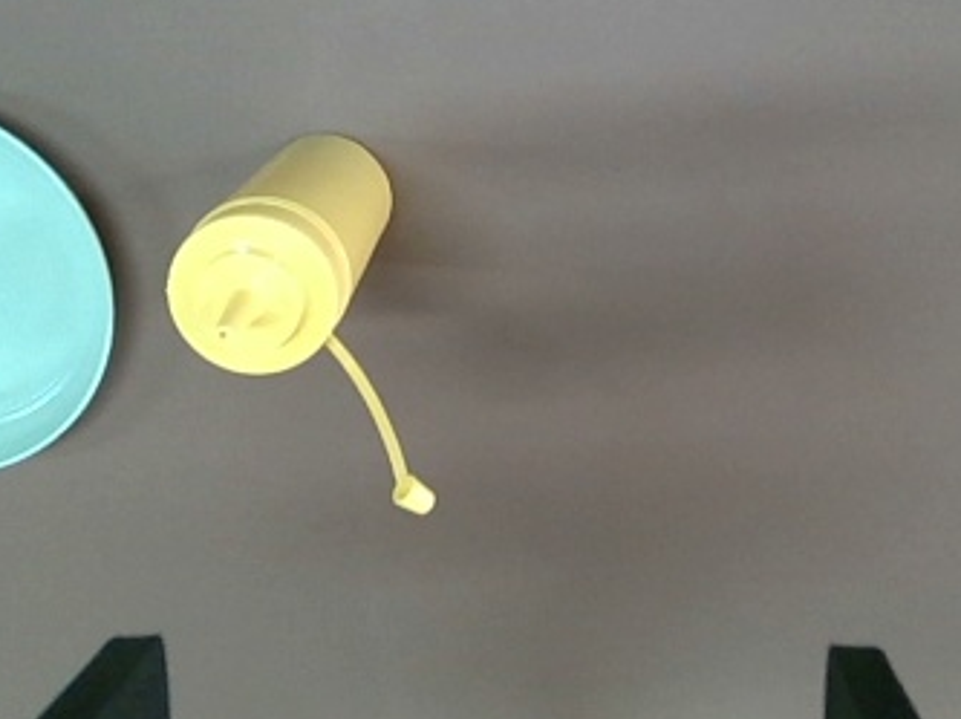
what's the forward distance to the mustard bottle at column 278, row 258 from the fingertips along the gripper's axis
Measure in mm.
Around 242 mm

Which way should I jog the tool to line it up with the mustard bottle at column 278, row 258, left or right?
Left

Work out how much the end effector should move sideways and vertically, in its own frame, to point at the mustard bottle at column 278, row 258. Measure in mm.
Left: 95 mm, up: 34 mm

